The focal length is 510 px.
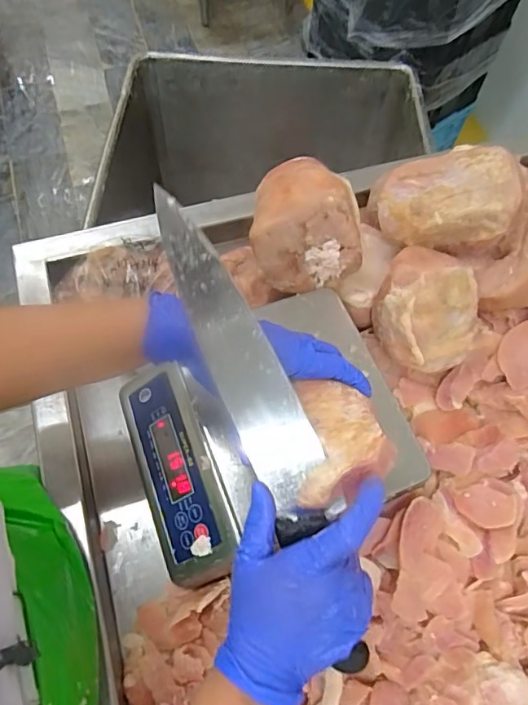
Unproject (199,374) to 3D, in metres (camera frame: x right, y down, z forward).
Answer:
(-0.048, 0.016, 0.377)

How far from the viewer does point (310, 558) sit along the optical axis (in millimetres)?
330

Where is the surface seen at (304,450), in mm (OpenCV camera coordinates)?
(28, 69, 354)

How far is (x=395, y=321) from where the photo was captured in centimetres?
55.5

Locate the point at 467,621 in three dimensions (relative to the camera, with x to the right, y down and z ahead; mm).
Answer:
(193, 255, 481)

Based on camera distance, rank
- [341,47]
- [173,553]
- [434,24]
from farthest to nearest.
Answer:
[341,47], [434,24], [173,553]

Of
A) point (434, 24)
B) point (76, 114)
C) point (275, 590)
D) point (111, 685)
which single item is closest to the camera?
point (275, 590)

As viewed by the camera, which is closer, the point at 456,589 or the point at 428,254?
the point at 456,589

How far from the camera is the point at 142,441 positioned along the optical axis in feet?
1.748

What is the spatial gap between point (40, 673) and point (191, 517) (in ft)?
0.604

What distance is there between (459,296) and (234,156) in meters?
0.980

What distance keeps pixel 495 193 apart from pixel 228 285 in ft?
1.165

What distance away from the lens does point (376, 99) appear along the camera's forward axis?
1.219 m

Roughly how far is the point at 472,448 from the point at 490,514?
74 mm

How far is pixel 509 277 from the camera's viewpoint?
567 mm

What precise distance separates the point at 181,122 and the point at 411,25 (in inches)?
25.92

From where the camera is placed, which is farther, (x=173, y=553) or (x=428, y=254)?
(x=428, y=254)

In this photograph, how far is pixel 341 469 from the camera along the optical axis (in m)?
0.356

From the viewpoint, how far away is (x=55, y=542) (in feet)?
1.433

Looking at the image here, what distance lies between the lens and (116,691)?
44.8 centimetres

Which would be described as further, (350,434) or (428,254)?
(428,254)

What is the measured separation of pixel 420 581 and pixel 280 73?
1.093 m

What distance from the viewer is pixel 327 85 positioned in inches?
46.57
